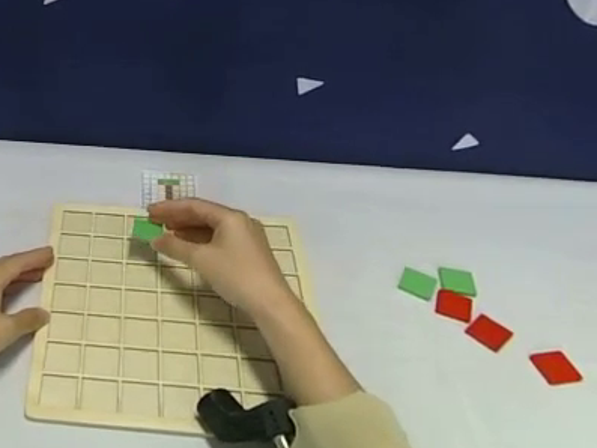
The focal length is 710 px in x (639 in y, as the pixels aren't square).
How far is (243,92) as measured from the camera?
0.686 meters

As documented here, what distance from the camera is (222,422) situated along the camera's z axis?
517 mm

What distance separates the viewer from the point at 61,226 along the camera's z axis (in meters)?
0.615

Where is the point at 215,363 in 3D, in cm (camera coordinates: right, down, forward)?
(-6.2, 11.5, 56.9)

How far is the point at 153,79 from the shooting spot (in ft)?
2.134

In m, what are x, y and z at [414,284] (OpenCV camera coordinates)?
(0.089, 0.051, 0.677)

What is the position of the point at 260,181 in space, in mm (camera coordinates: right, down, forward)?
(-34, -45, 729)

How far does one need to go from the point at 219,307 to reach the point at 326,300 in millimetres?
91

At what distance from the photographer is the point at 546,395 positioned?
0.629m

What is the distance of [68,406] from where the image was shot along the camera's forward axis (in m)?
0.513

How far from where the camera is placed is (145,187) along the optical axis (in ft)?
2.236

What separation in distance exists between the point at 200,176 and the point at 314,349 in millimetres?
252

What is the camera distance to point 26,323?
51.7 cm

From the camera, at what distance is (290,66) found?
0.669 metres
